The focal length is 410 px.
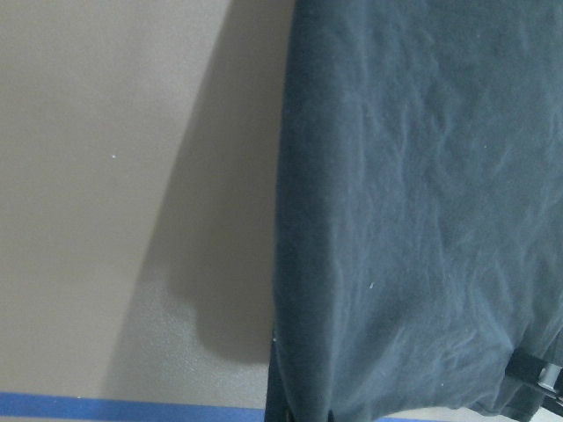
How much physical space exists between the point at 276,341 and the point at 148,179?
7.6 cm

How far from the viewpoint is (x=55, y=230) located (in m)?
0.145

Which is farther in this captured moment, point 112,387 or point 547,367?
point 547,367

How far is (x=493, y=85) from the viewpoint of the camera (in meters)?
0.217

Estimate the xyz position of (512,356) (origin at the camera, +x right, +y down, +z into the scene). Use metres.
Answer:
(0.172, 0.107, 0.304)

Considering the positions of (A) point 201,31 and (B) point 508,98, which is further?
(B) point 508,98

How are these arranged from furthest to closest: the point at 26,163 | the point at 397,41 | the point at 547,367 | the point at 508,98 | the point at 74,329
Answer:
the point at 547,367
the point at 508,98
the point at 397,41
the point at 74,329
the point at 26,163

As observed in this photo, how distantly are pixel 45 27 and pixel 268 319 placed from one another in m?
0.146

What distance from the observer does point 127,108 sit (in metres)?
0.145

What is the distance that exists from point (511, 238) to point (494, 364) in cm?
9.6

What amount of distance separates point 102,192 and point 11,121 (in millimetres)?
36

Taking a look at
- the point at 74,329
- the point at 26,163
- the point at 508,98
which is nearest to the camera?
the point at 26,163

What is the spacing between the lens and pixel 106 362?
16.6 centimetres

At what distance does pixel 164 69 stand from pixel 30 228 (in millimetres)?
72

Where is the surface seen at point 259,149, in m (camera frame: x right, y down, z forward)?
(-0.009, -0.027, 0.172)

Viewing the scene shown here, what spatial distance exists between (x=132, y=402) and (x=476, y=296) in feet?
0.676

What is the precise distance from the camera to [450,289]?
24.1cm

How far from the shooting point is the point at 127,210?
154 mm

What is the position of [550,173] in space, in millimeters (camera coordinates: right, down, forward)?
(173, -26, 263)

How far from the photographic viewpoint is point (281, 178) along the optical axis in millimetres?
155

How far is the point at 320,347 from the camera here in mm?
144

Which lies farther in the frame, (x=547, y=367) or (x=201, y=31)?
(x=547, y=367)

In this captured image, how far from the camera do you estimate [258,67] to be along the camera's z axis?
16.1cm
